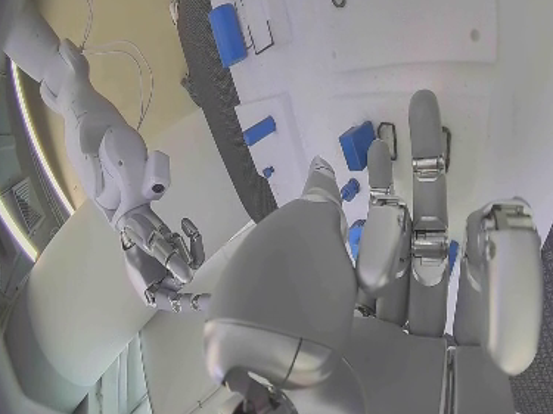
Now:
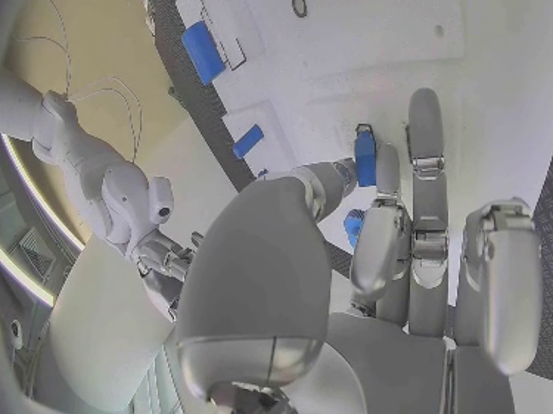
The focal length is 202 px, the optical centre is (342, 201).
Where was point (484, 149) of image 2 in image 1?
[506, 160]
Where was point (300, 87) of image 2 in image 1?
[324, 80]
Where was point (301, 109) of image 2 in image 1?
[321, 104]
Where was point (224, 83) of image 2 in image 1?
[243, 70]
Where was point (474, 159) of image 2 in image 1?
[495, 170]
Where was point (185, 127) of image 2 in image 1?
[192, 119]
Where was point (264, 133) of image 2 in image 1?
[277, 126]
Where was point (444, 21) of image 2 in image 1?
[480, 26]
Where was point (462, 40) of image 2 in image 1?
[494, 46]
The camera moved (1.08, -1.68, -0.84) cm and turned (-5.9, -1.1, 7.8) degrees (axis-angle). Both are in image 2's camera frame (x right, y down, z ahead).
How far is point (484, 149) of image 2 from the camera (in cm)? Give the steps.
In image 1: (506, 160)
Lens distortion: too large to triangulate
Estimated depth ≈ 9.3 cm
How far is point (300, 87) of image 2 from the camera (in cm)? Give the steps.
In image 1: (324, 80)
Lens distortion: too large to triangulate
Estimated depth ≈ 15.1 cm
